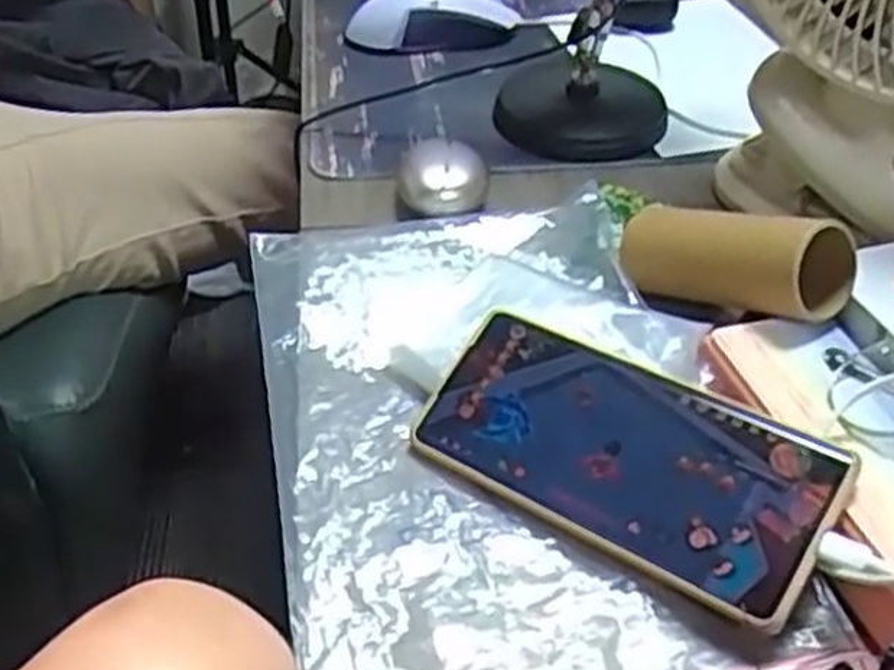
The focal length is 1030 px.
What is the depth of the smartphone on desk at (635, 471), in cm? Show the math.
Edge pixels: (450, 369), (817, 551)
Real size ≈ 16.4 cm
Apparent size = sqrt((817 - 450)^2 + (551 - 369)^2) = 410 px
Depth = focal length * real size / apparent size = 1030 * 16.4 / 410 = 41.2 cm
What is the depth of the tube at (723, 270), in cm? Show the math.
Edge pixels: (619, 251), (856, 273)
Real size ≈ 11.0 cm
Apparent size = sqrt((856 - 619)^2 + (273 - 251)^2) = 238 px
Depth = focal length * real size / apparent size = 1030 * 11.0 / 238 = 47.6 cm
